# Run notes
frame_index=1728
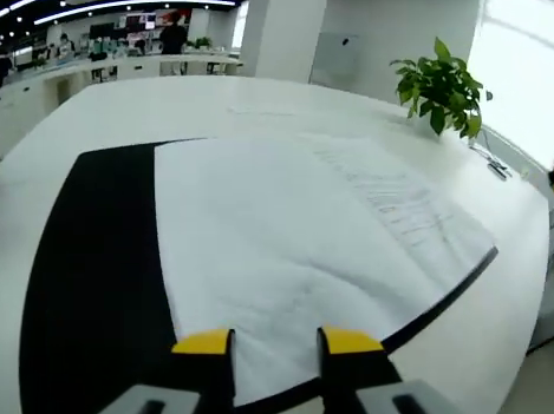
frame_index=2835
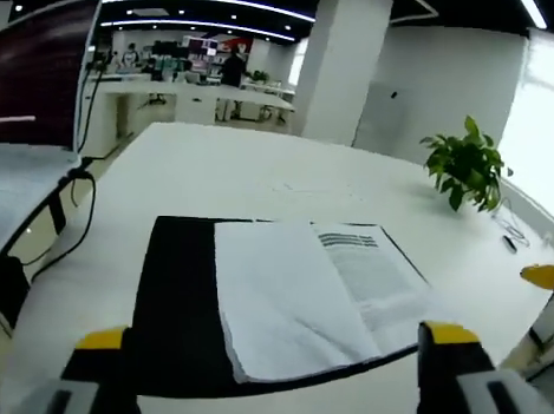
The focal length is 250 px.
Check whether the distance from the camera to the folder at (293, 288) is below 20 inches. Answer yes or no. yes
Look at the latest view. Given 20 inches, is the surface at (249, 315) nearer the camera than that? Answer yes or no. yes
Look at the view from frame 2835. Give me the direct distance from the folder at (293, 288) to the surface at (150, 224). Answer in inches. 11 inches
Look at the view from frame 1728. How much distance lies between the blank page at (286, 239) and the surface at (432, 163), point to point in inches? 18 inches
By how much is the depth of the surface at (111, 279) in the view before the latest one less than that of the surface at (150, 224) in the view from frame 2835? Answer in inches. 11 inches
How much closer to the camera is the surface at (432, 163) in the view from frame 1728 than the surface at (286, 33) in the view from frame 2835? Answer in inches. 205 inches
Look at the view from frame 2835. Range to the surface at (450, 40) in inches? 81 inches
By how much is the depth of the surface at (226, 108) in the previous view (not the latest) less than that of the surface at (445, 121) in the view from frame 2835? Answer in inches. 72 inches
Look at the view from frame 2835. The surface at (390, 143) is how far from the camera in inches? 126 inches
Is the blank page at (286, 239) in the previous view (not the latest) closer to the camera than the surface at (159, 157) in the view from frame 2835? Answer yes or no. yes
